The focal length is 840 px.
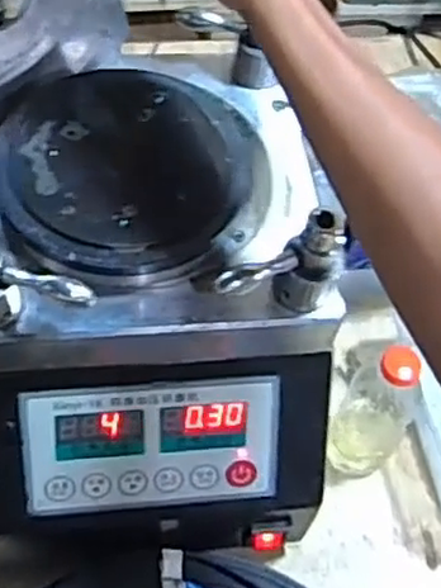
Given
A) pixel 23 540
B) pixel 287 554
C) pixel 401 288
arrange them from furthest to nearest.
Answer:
pixel 287 554 > pixel 23 540 > pixel 401 288

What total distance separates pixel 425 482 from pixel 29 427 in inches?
13.20

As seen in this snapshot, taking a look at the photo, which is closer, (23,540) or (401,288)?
(401,288)

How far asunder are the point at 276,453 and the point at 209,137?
0.200 metres

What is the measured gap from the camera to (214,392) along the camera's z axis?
51.4cm

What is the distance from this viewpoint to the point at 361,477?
2.235 ft

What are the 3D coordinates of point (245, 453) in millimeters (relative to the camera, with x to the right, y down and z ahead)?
(15, 97, 533)

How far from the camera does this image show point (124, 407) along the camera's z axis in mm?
503

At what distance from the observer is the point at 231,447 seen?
20.92 inches

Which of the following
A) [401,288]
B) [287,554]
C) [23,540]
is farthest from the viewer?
[287,554]

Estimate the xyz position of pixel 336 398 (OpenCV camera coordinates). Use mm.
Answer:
(89, 79, 664)

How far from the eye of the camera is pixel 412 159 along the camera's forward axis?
1.137ft

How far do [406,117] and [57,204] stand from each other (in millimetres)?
200

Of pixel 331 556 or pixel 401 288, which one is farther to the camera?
pixel 331 556

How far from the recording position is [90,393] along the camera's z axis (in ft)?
1.629

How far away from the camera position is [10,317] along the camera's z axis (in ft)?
1.464

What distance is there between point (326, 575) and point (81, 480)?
22.2 centimetres

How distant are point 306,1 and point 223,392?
24.0cm

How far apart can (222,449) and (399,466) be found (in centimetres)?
21.6

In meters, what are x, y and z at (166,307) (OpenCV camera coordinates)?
(-0.030, 0.007, 0.468)

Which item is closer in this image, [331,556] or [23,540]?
[23,540]

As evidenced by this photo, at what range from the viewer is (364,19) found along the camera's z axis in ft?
3.438

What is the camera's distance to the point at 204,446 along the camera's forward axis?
527mm
